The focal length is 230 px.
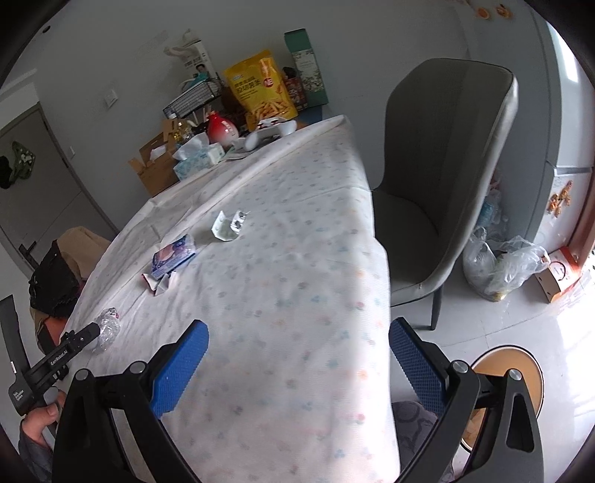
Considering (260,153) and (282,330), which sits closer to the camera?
(282,330)

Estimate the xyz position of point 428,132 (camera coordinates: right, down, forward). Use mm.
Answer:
(338, -318, 458)

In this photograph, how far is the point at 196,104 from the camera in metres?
0.731

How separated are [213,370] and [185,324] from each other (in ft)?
0.238

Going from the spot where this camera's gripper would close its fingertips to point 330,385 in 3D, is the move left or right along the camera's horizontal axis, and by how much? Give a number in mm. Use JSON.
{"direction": "right", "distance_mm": 21}

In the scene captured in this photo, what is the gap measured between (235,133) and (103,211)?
62.23 inches

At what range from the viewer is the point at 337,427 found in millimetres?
114

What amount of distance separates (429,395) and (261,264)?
20.3 cm

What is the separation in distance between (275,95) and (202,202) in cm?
51.5

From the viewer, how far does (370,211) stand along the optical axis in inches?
10.47

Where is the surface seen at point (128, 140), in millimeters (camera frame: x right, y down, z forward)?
(-1018, -685, 962)

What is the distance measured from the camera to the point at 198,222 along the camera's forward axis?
36.8 cm

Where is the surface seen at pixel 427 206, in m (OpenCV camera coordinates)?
(0.377, -0.142, 0.579)

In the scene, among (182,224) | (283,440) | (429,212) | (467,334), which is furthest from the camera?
(467,334)

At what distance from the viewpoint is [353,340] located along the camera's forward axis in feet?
0.510

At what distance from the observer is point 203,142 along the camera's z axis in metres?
0.557

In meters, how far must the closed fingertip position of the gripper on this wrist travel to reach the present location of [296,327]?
0.051

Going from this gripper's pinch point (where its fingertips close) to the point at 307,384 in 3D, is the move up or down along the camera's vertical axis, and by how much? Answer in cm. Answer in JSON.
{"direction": "down", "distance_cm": 5.4}

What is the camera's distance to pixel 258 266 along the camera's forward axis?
0.784 ft

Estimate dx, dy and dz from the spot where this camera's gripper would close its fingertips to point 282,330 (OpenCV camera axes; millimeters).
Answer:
(-13, 24, 49)

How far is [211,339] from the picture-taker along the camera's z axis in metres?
0.194

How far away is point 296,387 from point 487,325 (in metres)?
0.939

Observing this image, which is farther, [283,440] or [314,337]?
[314,337]

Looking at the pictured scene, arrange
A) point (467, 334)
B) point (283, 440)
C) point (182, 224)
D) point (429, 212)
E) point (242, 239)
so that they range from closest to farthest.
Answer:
point (283, 440) < point (242, 239) < point (182, 224) < point (429, 212) < point (467, 334)

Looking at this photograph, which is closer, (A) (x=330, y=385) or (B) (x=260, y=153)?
(A) (x=330, y=385)

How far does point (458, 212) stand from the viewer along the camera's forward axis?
12.92 inches

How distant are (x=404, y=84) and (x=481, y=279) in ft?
2.555
